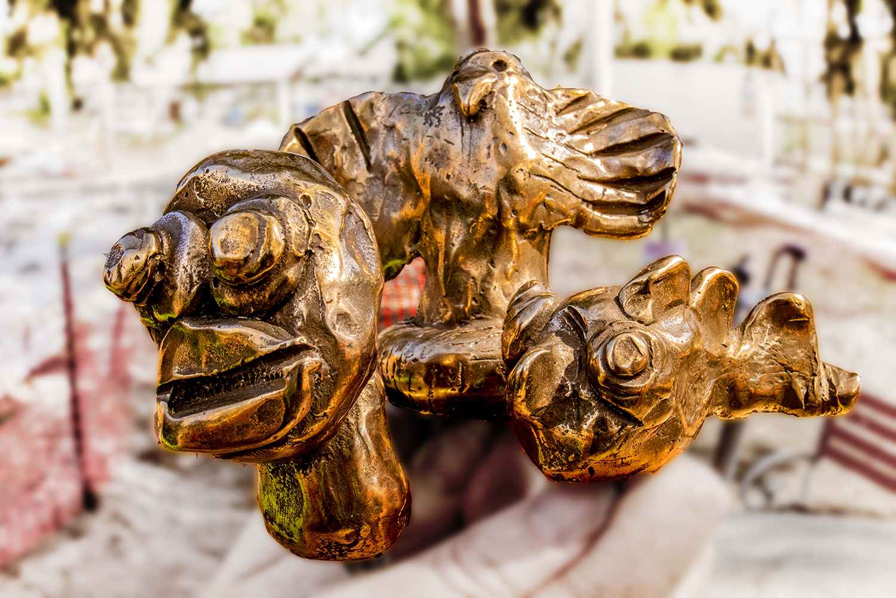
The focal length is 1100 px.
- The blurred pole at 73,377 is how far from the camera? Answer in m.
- approx. 4.6 m
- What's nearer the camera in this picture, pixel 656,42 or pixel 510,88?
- pixel 510,88
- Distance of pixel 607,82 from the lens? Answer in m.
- approx. 4.8 m
